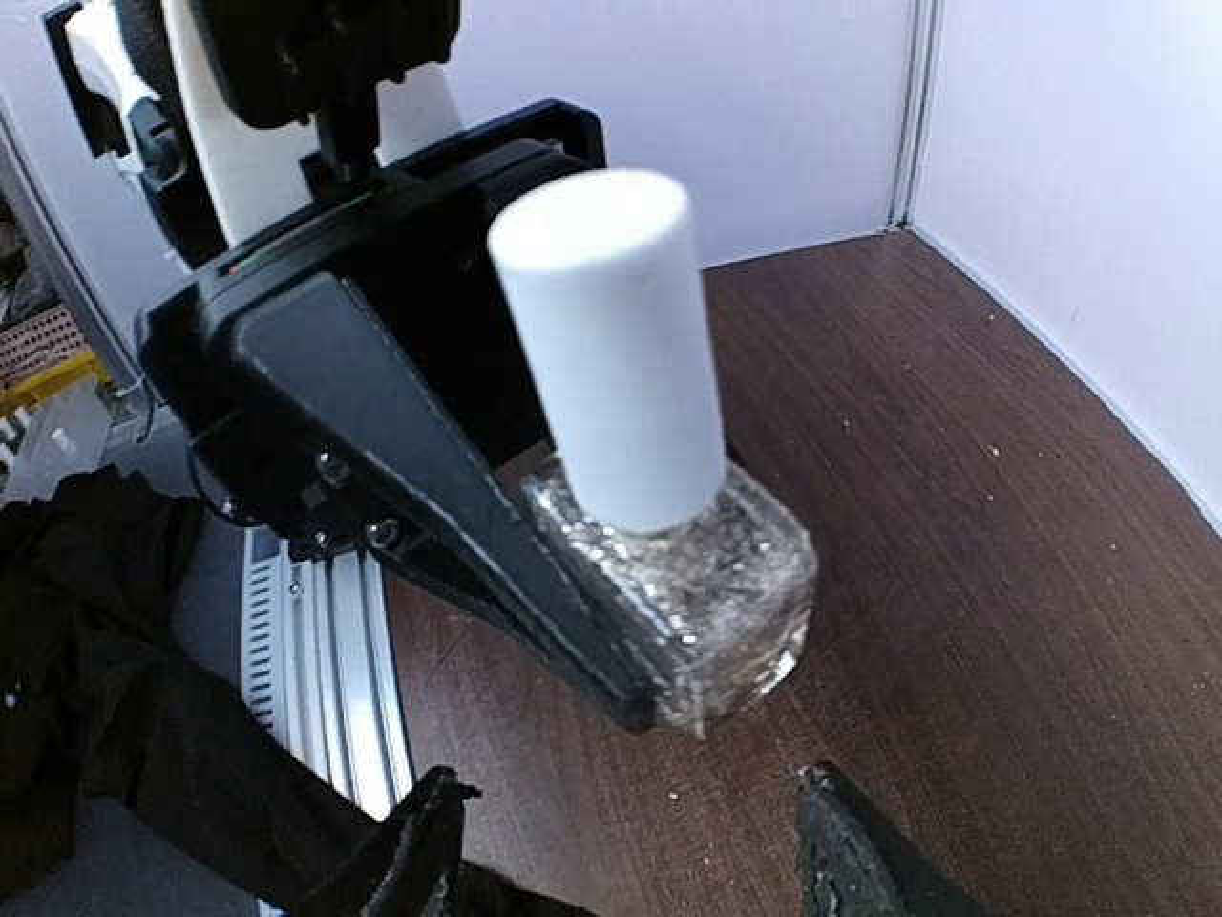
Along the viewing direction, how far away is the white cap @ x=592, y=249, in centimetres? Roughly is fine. ~4 cm
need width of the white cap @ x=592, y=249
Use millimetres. ~15 mm
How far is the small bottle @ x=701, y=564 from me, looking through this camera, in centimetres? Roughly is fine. ~7 cm
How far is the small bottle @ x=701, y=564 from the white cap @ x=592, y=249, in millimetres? ~35 mm
